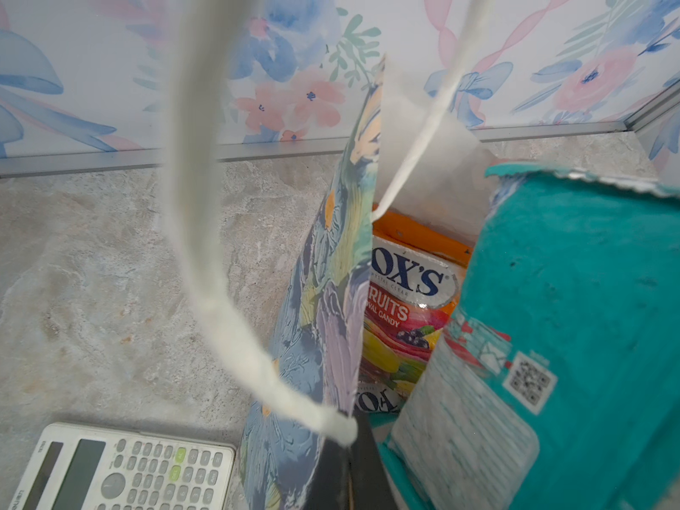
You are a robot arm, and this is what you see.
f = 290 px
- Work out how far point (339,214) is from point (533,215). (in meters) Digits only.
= 0.067
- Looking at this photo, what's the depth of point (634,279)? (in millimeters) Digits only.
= 68
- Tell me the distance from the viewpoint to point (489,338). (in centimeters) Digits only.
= 9.9
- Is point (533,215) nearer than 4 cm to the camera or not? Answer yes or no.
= no
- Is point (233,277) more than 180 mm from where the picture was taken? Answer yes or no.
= yes
